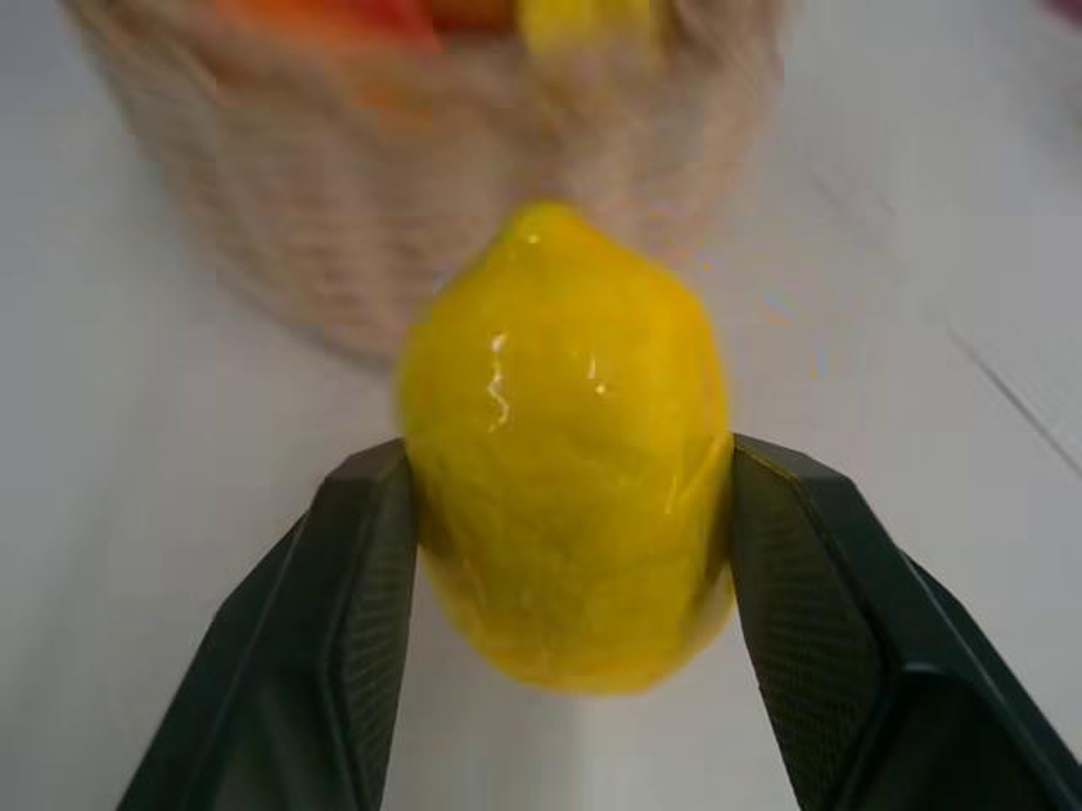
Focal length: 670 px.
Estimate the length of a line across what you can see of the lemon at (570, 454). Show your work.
Real size ≈ 6.7 cm
Edges: (525, 208), (614, 693)
Size in pixels = sqrt((614 - 525)^2 + (693 - 208)^2) = 493 px
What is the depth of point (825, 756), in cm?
6.6
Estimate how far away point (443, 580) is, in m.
0.092
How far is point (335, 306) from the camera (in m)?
0.183
